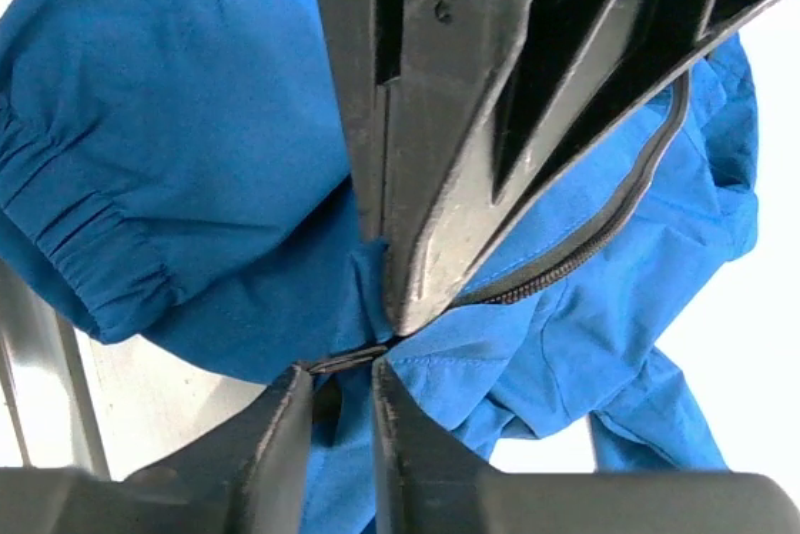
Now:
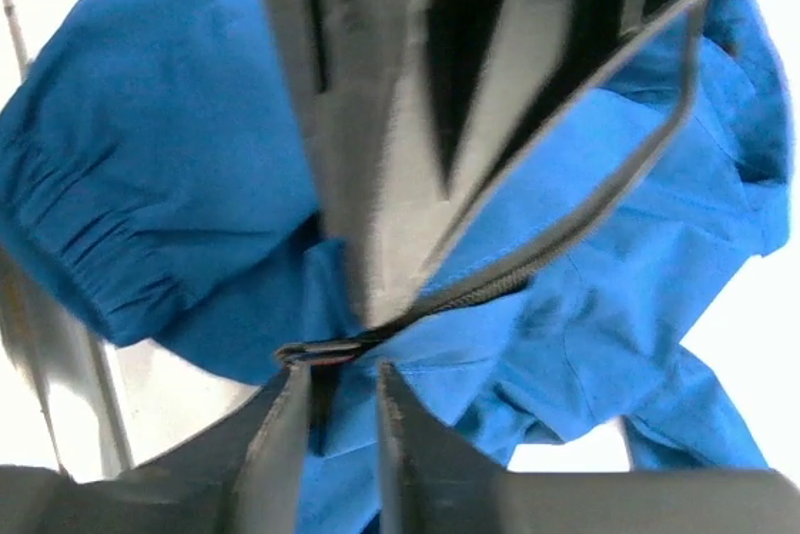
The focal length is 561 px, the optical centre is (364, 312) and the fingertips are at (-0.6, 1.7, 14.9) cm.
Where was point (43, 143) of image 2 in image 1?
[17, 110]
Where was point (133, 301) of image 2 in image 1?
[124, 295]
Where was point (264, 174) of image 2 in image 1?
[270, 164]
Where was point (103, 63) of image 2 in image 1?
[87, 25]
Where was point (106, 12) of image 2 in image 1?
out of view
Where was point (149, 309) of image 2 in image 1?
[140, 303]
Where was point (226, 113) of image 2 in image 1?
[228, 93]
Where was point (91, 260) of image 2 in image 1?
[75, 246]
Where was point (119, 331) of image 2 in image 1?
[109, 328]
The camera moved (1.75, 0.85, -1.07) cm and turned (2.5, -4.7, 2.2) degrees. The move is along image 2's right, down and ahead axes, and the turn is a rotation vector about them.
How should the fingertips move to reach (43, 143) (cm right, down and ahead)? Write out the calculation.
Same point in image 1: (17, 110)
Lens distortion: small
Corrected for the turn = (17, 110) rotated by (-2.5, 4.7, -2.2) degrees = (75, 157)
Shift in x = 75 - 43 = 32 px
Pixels from centre = 75 - 364 = -289 px
Depth = (focal length * move right - pixels from centre * move ahead) / shift = (561 * 1.75 - (-289) * (-1.07)) / 32 = (981.75 - 309.23) / 32 = 672.52 / 32 = 21.0 cm
Right of the camera: about -12.2 cm
Down from the camera: about -6.4 cm
From the fingertips = (right, down, depth) - fingertips = (-12.2, -6.4, 21.0) - (-0.6, 1.7, 14.9) = (-11.6, -8.1, 6.1) cm
Between the fingers? no
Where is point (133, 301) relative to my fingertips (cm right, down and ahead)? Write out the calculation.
Same point in image 1: (124, 295)
Lens distortion: small
Corrected for the turn = (124, 295) rotated by (-2.5, 4.7, -2.2) degrees = (177, 328)
Shift in x = 177 - 133 = 44 px
Pixels from centre = 177 - 364 = -187 px
Depth = (focal length * move right - pixels from centre * move ahead) / shift = (561 * 1.75 - (-187) * (-1.07)) / 44 = (981.75 - 200.09) / 44 = 781.66 / 44 = 17.8 cm
Right of the camera = (x - centre x) * depth / focal length = (133 - 364) * 17.8 / 561 = -7.3 cm
Down from the camera = (y - centre y) * depth / focal length = (301 - 312) * 17.8 / 561 = -0.3 cm
From the fingertips = (right, down, depth) - fingertips = (-7.3, -0.3, 17.8) - (-0.6, 1.7, 14.9) = (-6.7, -2.0, 2.9) cm
Between the fingers? no
